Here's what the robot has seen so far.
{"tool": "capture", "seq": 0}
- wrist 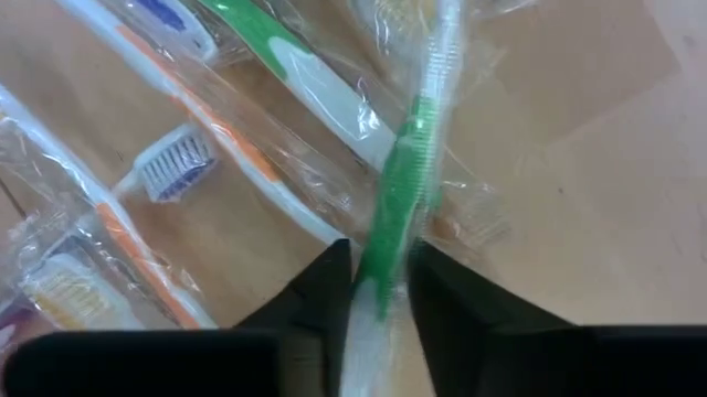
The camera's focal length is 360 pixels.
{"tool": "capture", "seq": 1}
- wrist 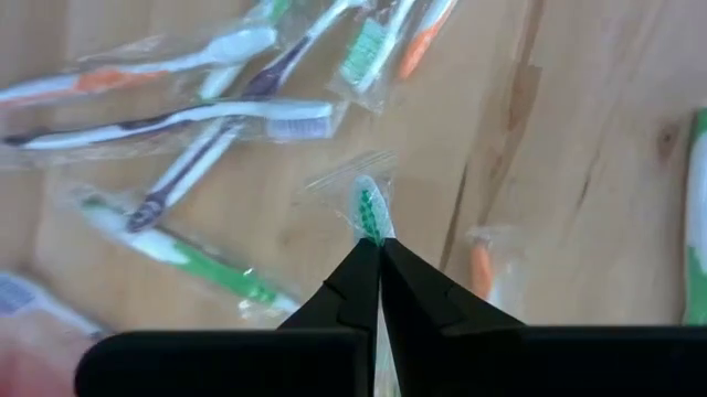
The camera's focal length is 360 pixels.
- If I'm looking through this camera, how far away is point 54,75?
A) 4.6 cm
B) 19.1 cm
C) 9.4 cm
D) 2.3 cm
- B
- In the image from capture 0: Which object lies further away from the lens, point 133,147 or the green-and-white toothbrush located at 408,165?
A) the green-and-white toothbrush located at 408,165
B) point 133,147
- B
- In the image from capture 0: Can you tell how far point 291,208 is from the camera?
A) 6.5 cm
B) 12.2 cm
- B
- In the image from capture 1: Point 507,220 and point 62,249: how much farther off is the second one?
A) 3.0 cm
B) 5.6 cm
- A
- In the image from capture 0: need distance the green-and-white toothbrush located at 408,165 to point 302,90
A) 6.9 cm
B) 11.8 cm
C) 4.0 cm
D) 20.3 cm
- C
